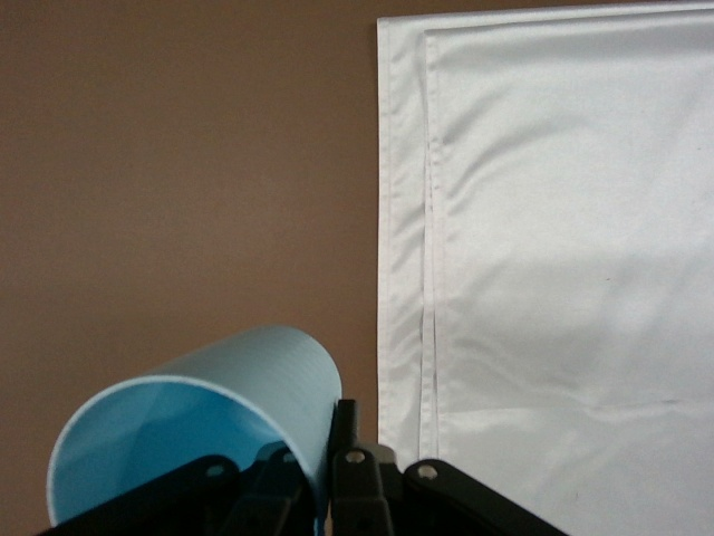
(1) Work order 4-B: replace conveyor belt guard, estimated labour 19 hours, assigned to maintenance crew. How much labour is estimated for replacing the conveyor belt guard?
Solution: The estimated labour is 19 hours.
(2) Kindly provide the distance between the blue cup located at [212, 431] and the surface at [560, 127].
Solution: 38.3 centimeters
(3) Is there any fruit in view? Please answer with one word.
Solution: No
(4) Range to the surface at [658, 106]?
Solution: 38.8 centimeters
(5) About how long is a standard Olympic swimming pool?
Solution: A standard Olympic swimming pool is 50 metres long.
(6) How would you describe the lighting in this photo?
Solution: Dim and a little uneven
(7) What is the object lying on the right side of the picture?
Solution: It is a folded white cloth.
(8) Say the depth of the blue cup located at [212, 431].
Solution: 17.8 centimeters
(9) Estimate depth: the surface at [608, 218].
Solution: 39.8 centimeters
